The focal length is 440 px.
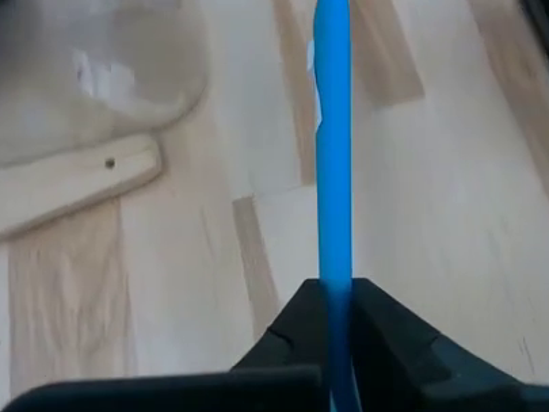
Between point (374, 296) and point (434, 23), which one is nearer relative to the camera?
point (374, 296)

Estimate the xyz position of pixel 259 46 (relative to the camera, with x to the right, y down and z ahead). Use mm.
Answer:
(-6, -68, 192)

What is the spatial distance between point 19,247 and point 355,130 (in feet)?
0.452

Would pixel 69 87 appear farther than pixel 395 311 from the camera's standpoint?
Yes

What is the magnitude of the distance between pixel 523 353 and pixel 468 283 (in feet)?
0.095

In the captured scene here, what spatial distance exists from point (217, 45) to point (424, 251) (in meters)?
0.123

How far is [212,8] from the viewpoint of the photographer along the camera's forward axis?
0.202 meters

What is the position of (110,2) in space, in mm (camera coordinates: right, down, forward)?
(-74, -93, 209)

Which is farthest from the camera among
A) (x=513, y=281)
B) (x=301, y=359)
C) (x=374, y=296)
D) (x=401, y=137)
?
(x=401, y=137)

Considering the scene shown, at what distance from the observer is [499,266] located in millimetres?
151

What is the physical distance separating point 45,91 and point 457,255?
182 mm

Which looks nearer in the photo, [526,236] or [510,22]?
[526,236]

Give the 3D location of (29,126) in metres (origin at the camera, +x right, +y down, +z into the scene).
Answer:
(-0.102, -0.033, 0.192)

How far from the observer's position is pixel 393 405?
0.067 m

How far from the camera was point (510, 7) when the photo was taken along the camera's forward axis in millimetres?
185

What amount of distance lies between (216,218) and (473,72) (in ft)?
0.396

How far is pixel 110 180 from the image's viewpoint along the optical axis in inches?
6.98

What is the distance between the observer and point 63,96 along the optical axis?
19.5 cm

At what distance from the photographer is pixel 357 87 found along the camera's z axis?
0.593 ft

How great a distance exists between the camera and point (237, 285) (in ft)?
0.525

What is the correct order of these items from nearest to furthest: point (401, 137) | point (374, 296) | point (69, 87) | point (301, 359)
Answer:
1. point (301, 359)
2. point (374, 296)
3. point (401, 137)
4. point (69, 87)

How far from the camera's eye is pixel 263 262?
0.162m

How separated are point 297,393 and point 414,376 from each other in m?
0.031
